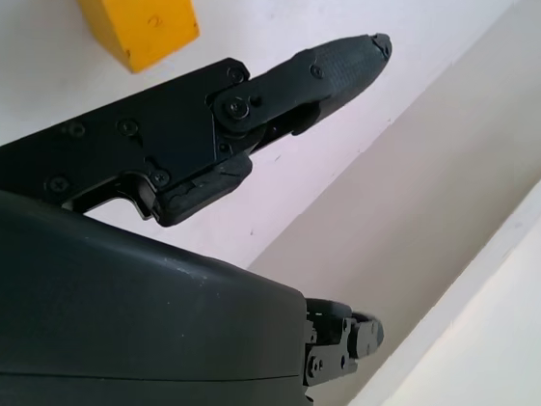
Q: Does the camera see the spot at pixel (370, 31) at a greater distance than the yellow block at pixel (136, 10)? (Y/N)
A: Y.
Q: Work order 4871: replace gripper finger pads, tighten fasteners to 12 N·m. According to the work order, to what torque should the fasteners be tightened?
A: The fasteners should be tightened to 12 N·m.
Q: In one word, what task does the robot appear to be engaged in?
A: Manipulation
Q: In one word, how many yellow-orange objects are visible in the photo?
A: One
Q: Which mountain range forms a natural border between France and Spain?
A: The Pyrenees
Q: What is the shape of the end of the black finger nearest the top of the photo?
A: Tapered with a rounded tip
